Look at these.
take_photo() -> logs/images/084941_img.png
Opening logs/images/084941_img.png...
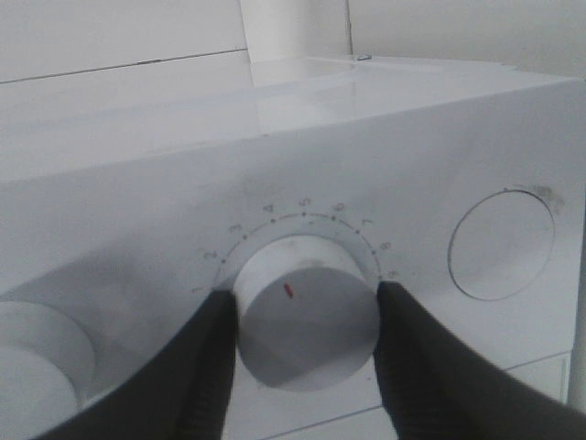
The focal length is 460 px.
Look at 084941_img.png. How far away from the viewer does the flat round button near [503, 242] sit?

13.7 cm

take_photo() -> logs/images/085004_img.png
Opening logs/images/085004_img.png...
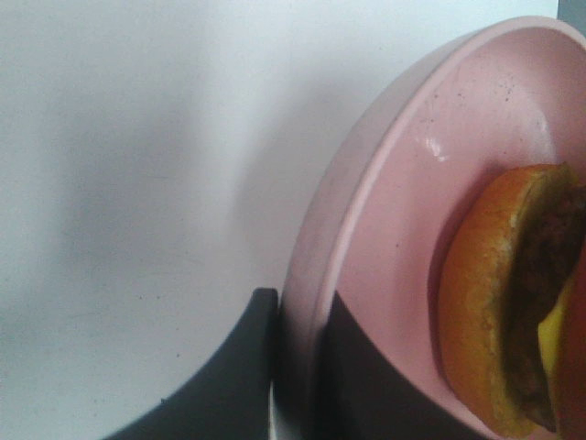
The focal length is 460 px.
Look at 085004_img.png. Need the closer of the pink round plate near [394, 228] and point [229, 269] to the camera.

The pink round plate near [394, 228]

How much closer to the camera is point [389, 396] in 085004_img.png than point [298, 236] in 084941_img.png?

5.3 cm

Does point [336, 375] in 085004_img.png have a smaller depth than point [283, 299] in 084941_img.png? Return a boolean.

True

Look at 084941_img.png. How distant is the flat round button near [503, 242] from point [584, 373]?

7.5 cm

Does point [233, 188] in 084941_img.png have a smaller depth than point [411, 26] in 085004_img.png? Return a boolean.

True

